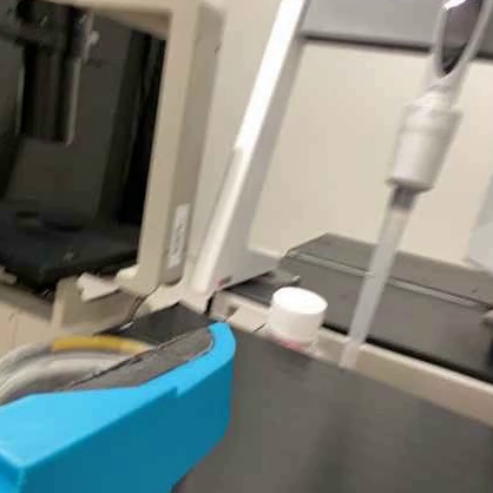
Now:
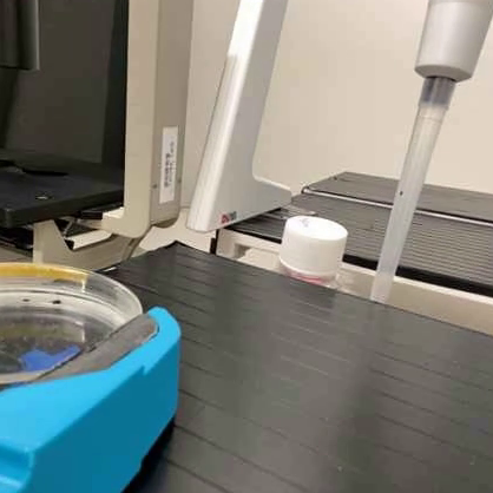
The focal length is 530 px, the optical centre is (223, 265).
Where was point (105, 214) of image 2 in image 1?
[120, 271]
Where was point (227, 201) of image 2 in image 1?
[224, 268]
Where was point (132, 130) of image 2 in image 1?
[151, 207]
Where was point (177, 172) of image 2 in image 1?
[185, 242]
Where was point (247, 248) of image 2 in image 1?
[237, 307]
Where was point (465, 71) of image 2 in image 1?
[427, 184]
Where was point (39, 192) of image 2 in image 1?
[67, 251]
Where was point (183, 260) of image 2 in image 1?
[186, 319]
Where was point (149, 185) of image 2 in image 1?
[160, 252]
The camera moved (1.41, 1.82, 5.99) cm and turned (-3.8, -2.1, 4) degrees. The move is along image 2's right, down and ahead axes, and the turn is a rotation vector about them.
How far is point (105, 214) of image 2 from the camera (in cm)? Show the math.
Match in image 1: (120, 271)
Lens distortion: small
Without the rotation = (120, 271) rotated by (3.8, 2.1, -4) degrees = (139, 242)
Disparity in x = 139 - 105 = 34 px
Pixels from centre = 139 - 223 = -84 px
Depth = (focal length · move right - pixels from centre · move ahead) / disparity = (530 · 1.41 - (-84) · 5.99) / 34 = (747.3 - (-503.16)) / 34 = 1250.46 / 34 = 36.8 cm
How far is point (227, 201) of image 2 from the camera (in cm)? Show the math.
Match in image 1: (224, 268)
Lens distortion: small
Without the rotation = (224, 268) rotated by (3.8, 2.1, -4) degrees = (242, 232)
Disparity in y = 232 - 201 = 31 px
Pixels from centre = 232 - 265 = -33 px
Depth = (focal length · move down - pixels from centre · move ahead) / disparity = (530 · 1.82 - (-33) · 5.99) / 31 = (964.6 - (-197.67)) / 31 = 1162.27 / 31 = 37.5 cm
